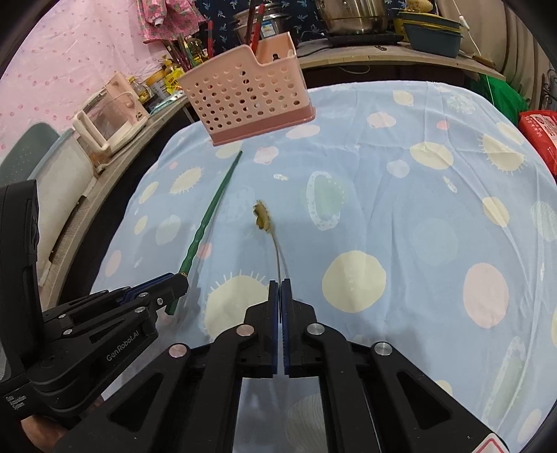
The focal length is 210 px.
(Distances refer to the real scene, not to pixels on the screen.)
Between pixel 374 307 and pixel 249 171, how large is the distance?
20.9 cm

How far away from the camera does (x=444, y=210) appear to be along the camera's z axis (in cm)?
14.2

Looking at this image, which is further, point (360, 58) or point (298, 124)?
point (360, 58)

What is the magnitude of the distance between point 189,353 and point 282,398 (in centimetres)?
9.0

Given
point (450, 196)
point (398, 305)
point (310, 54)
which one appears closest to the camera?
point (398, 305)

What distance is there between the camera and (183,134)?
42.2 centimetres

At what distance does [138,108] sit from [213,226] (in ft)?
2.431

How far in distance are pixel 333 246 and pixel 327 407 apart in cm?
12.9

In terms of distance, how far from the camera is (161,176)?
1.194 feet

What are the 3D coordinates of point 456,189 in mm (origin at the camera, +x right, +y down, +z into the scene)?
(161, -41, 146)

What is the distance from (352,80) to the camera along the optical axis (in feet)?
1.759

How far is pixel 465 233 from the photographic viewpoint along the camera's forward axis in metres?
0.124

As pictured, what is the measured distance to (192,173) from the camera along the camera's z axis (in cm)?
31.9

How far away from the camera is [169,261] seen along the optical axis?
0.729ft

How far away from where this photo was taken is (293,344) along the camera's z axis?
0.239ft

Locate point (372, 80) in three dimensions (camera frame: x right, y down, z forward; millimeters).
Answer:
(298, -498, 520)

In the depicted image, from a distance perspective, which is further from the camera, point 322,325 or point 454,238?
point 454,238
